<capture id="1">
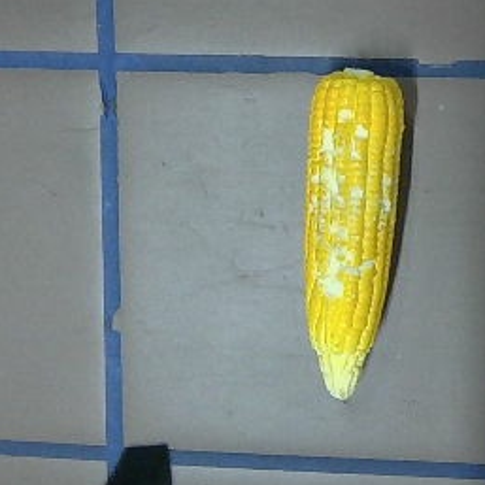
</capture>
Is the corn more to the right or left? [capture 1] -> right
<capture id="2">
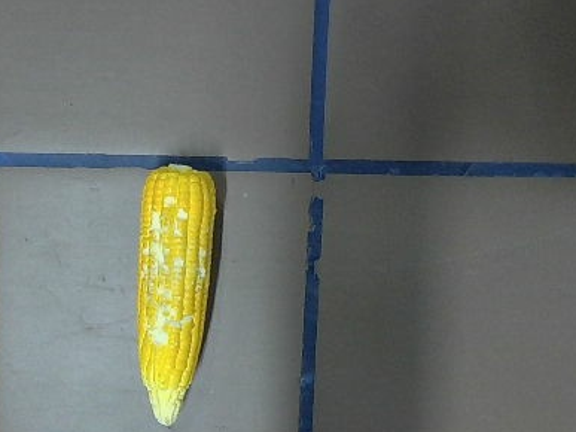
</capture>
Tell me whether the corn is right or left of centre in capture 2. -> left
